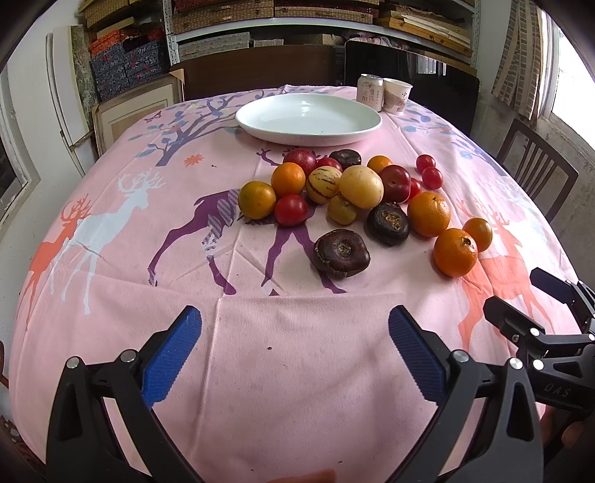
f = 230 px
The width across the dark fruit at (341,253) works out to 44 millimetres.
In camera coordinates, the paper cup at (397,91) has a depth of 401 millimetres.
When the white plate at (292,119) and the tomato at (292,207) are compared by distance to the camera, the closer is the tomato.
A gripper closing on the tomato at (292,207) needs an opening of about 30 millimetres.
